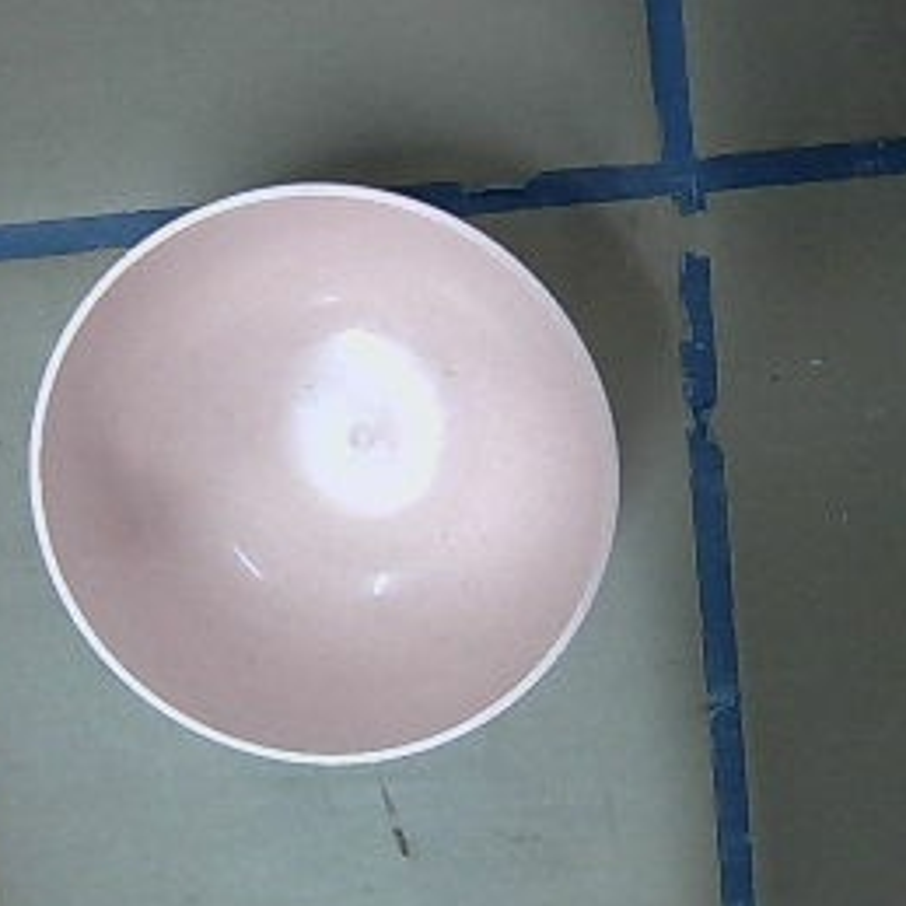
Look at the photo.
- the pink bowl at pixel 323,432 real width: 14.8 cm
- range to the pink bowl at pixel 323,432: 46.6 cm
